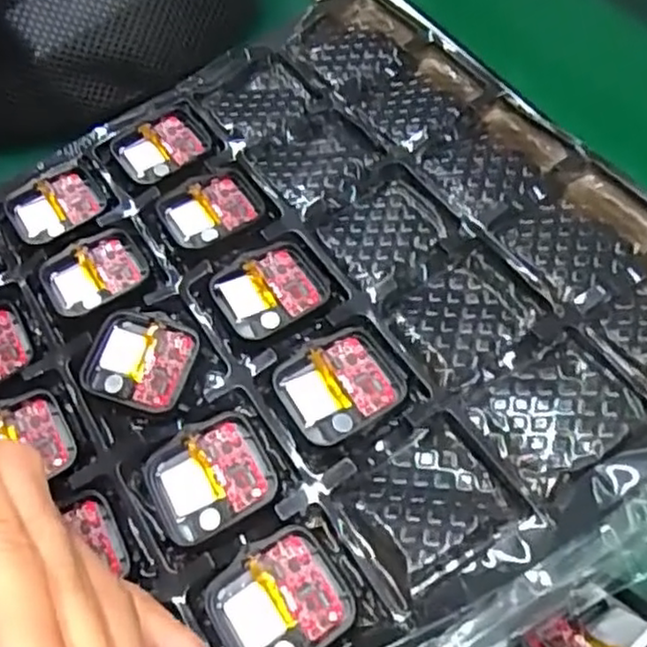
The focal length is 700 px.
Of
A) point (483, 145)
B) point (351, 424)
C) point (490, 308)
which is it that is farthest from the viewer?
point (483, 145)

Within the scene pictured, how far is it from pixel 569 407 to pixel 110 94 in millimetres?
280

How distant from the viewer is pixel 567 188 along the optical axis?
297 mm

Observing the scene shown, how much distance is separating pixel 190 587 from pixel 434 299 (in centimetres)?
14.0

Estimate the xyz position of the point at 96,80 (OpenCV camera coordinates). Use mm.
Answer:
(-125, -134, 371)

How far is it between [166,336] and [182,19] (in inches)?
8.17

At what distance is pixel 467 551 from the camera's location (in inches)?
9.38

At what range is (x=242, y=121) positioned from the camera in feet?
1.101

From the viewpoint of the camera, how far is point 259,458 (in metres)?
0.252

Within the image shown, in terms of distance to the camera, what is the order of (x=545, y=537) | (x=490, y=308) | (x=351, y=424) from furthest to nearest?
(x=490, y=308) > (x=351, y=424) > (x=545, y=537)

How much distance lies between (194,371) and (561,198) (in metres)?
0.163

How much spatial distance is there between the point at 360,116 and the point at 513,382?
0.142 m

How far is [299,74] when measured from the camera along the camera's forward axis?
342 millimetres

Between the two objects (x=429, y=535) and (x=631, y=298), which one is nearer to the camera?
(x=429, y=535)

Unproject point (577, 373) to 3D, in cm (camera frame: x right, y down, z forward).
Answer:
(8.7, 1.7, 26.0)

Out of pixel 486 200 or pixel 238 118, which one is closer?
pixel 486 200

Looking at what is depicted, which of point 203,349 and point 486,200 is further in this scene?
point 486,200

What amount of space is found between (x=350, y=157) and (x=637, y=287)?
12.6 cm

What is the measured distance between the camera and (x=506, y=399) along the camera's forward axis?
0.263 m

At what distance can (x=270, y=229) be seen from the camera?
0.293 meters

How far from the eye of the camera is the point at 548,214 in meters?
0.294

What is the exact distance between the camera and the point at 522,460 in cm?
25.1

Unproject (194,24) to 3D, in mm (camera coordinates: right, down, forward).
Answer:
(-73, -170, 385)
